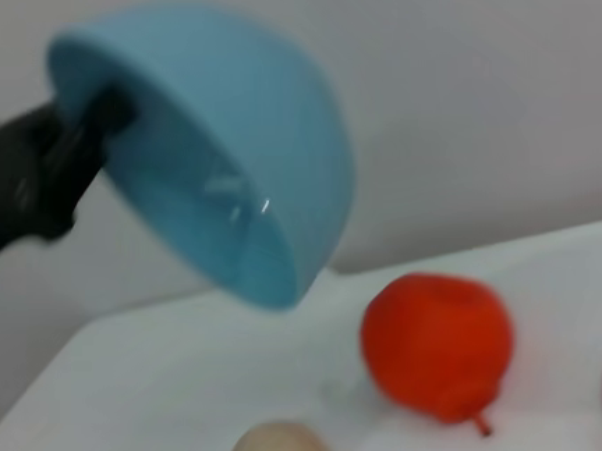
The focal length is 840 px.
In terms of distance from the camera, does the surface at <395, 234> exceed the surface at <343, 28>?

Yep.

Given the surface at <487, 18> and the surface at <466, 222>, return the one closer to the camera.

The surface at <487, 18>.

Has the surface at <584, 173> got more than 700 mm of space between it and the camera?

Nope.

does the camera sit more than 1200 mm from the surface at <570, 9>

Nope.

